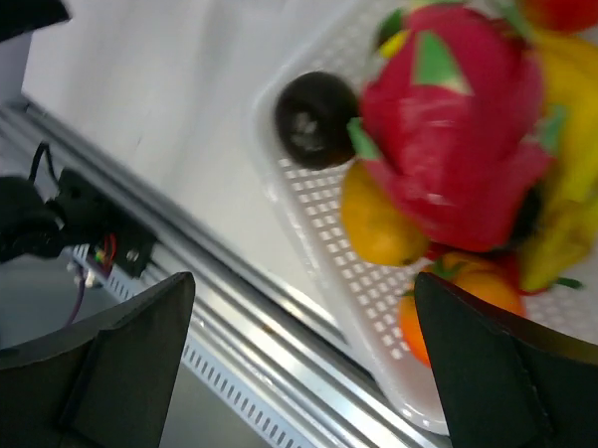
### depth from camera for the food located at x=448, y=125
Seen from the camera, the food located at x=448, y=125 lies at a depth of 17.2 cm.

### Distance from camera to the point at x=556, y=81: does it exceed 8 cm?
yep

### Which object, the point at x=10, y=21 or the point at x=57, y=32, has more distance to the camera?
Comparing how far the point at x=10, y=21 and the point at x=57, y=32 are from the camera, the farther is the point at x=57, y=32.

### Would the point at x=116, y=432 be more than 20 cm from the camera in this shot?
nope

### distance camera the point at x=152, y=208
The distance between the lens and the point at x=152, y=208 is 49.4 cm.

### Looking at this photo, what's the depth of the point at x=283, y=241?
The camera is separated from the point at x=283, y=241 by 39.7 cm.

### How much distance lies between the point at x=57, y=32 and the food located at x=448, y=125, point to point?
The straight-line distance between the point at x=57, y=32 and the food located at x=448, y=125 is 60.5 cm.

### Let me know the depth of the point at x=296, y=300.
Along the camera's viewing axis, the point at x=296, y=300 is 39.6 cm out.

